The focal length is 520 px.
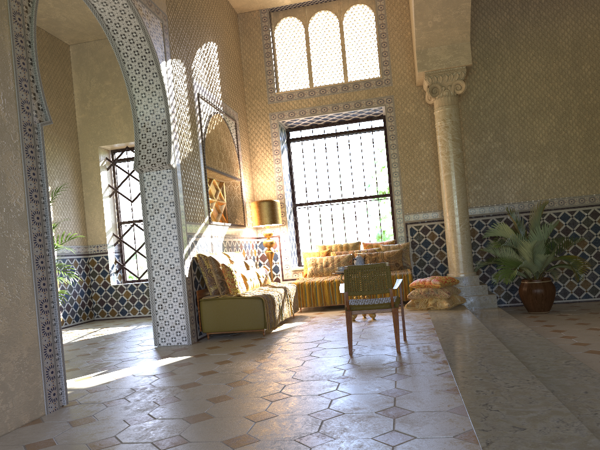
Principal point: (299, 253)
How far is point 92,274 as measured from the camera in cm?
1497

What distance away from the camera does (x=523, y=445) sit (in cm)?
355

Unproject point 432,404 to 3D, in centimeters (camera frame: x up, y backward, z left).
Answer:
(-134, -462, -118)

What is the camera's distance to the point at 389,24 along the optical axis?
43.3 ft

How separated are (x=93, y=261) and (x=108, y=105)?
14.7 ft

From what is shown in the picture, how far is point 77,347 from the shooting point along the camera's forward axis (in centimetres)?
1008

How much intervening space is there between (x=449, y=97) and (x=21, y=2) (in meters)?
9.22

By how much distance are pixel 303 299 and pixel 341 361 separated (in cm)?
579

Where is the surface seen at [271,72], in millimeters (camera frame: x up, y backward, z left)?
(4822, -13819, 757)

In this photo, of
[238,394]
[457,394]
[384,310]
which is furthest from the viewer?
[384,310]

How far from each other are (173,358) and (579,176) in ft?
33.9

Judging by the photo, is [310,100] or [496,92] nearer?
[496,92]

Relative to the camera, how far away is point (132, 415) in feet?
16.8

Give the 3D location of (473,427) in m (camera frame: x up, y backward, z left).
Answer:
(-1.33, -3.96, -1.32)

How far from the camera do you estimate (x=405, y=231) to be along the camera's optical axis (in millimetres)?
13232

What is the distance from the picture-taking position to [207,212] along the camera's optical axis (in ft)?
34.3

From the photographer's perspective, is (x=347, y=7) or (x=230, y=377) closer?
(x=230, y=377)

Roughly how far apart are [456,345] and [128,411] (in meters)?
4.27

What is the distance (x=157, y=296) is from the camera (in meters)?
9.19

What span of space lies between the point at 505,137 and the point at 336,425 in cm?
1059

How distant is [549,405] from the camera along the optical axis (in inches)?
170

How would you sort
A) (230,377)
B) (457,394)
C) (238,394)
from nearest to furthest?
(457,394) → (238,394) → (230,377)

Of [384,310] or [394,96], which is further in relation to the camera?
[394,96]
